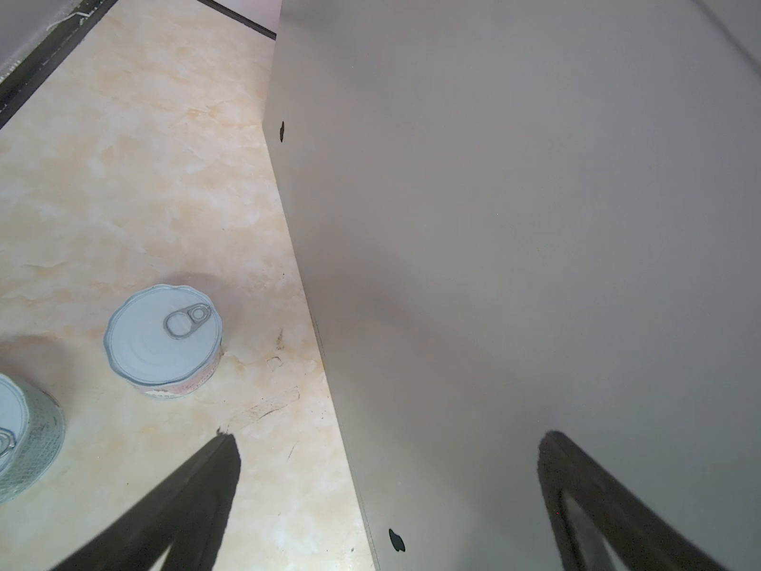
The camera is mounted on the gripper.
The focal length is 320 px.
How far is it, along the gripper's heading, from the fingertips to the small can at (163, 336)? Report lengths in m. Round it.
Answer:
0.13
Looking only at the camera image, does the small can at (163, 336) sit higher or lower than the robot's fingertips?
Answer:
higher
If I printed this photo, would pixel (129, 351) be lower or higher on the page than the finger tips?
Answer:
higher
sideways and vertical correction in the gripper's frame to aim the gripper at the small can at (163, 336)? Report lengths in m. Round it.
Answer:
0.16 to the left, 0.06 down
